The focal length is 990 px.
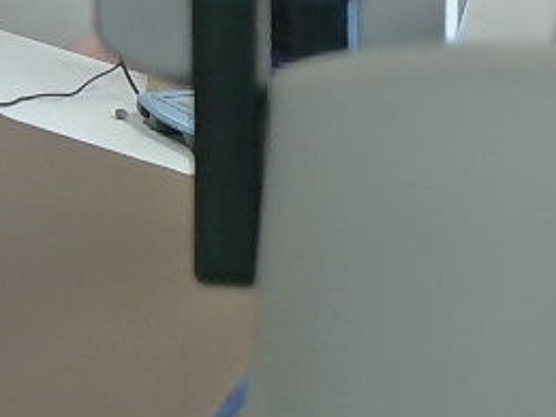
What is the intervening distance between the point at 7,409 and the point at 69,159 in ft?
1.13

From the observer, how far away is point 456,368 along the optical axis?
0.08 m

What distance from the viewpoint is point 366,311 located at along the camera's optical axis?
0.09 m

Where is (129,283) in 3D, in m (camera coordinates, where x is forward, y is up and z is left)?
(0.582, -0.042, 0.084)

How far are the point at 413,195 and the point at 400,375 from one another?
0.050ft

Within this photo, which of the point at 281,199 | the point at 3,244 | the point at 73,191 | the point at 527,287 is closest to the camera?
the point at 527,287

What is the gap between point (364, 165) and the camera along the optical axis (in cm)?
8.6

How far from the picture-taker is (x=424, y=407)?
82 mm

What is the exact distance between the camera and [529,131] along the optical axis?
0.08 metres

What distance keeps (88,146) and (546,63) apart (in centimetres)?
74.2

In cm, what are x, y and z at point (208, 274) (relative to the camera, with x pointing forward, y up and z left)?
(11.1, -0.7, 0.8)

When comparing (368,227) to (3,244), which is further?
(3,244)

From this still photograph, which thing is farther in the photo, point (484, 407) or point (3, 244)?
point (3, 244)

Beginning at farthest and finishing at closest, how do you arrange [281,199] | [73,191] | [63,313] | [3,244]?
1. [73,191]
2. [3,244]
3. [63,313]
4. [281,199]

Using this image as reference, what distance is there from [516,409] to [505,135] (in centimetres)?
2.2

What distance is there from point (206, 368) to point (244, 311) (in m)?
0.08

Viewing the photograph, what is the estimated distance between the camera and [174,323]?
21.51 inches

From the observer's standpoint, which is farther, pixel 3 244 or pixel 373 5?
pixel 3 244

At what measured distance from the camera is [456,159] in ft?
0.26

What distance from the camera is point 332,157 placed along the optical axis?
89 mm

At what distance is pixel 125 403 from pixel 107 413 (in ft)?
0.04

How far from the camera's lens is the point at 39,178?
2.318 feet

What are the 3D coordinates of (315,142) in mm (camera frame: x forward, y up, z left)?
(92, 6, -3)
